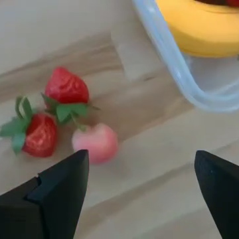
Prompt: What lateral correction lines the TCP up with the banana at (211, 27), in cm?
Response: Something like 5.4 cm right.

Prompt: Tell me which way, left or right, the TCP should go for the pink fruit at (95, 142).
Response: Should be left.

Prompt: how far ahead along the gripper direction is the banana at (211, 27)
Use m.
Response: 0.074 m forward.

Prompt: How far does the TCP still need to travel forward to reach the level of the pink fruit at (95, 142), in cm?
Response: About 4.6 cm, forward only.

